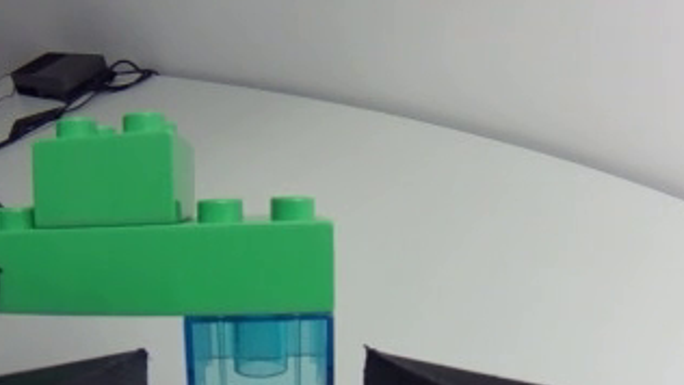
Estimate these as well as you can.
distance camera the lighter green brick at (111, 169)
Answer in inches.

3.6 inches

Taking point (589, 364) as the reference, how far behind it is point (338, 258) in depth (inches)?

4.5 inches

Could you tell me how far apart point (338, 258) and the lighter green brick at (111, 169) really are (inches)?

15.5 inches

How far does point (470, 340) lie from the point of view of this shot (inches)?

15.4 inches

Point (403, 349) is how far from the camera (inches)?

15.3 inches

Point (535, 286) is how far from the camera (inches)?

17.1 inches

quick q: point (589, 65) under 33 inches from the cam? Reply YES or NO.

YES

